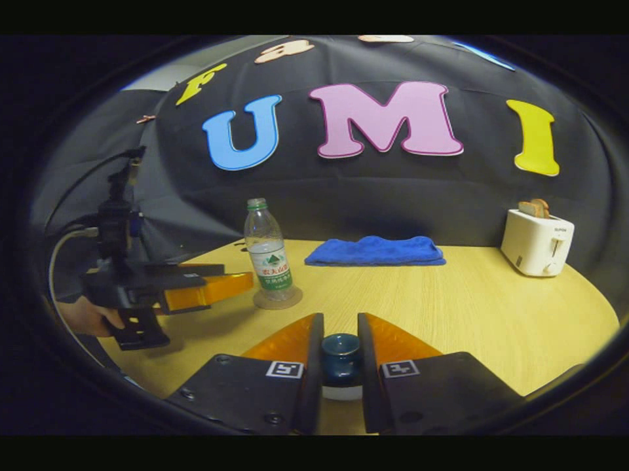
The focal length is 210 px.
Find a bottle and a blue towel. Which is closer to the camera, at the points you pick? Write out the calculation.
Bottle: at (263, 236), depth ≈ 33.5 cm
Blue towel: at (377, 250), depth ≈ 57.3 cm
Depths: 33.5 < 57.3
Closer: bottle
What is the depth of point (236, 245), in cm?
79.7
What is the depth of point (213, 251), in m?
0.750
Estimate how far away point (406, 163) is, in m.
0.505
